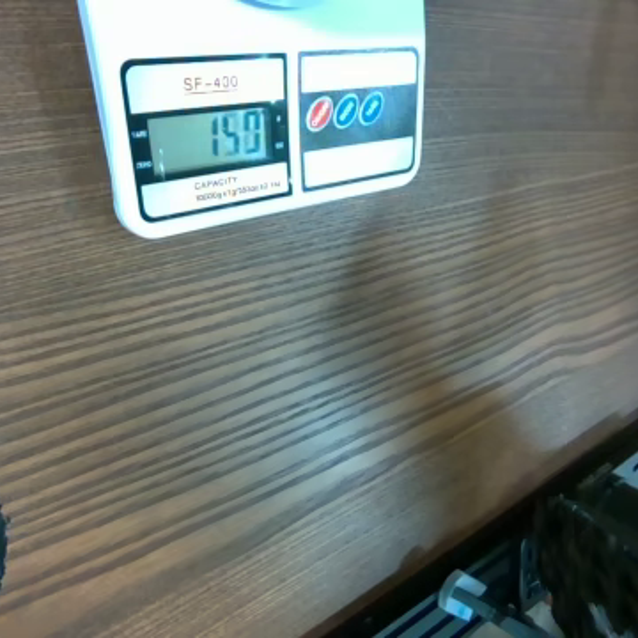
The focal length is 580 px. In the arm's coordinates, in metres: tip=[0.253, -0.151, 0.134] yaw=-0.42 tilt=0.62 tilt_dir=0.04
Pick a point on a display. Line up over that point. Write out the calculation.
Display: at (218, 139)
Spot straight below the gripper: (73, 342)
Error right in the image ~ 0.053 m
Error up in the image ~ 0.076 m
Image right, in the arm's axes = (cos(yaw), sin(yaw)) = (cos(-0.42), sin(-0.42)) = (0.913, -0.408)
Image up, in the arm's axes = (-sin(yaw), cos(yaw)) = (0.408, 0.913)
Move = error right * image right + error up * image up = 0.053 * (0.913, -0.408) + 0.076 * (0.408, 0.913) = (0.079, 0.048) m
Target = tip + move = (0.253, -0.151) + (0.079, 0.048) = (0.332, -0.103) m
Distance to move = sqrt(0.079**2 + 0.048**2) = 0.092 m
Lined up already (within 0.02 m)? 0.092 >= 0.02, so no
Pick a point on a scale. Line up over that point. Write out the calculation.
Scale: at (261, 94)
Spot straight below the gripper: (73, 342)
Error right in the image ~ 0.070 m
Error up in the image ~ 0.094 m
Image right, in the arm's axes = (cos(yaw), sin(yaw)) = (cos(-0.42), sin(-0.42)) = (0.913, -0.408)
Image up, in the arm's axes = (-sin(yaw), cos(yaw)) = (0.408, 0.913)
Move = error right * image right + error up * image up = 0.070 * (0.913, -0.408) + 0.094 * (0.408, 0.913) = (0.102, 0.057) m
Target = tip + move = (0.253, -0.151) + (0.102, 0.057) = (0.355, -0.094) m
Distance to move = sqrt(0.102**2 + 0.057**2) = 0.117 m
Lined up already (within 0.02 m)? 0.117 >= 0.02, so no
